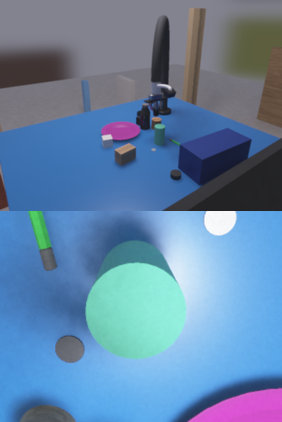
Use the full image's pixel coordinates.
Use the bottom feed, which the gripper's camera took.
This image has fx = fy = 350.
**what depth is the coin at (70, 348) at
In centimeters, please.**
Its depth is about 24.8 cm.

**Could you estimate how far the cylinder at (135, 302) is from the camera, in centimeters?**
Roughly 15.6 cm from the viewpoint.

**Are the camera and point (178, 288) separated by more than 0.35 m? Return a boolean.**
false

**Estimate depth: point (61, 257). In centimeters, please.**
I'd say 23.0 cm.

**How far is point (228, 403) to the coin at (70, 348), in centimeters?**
Best guess: 11.8 cm.

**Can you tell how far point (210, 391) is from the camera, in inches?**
Somewhere near 10.4 in.

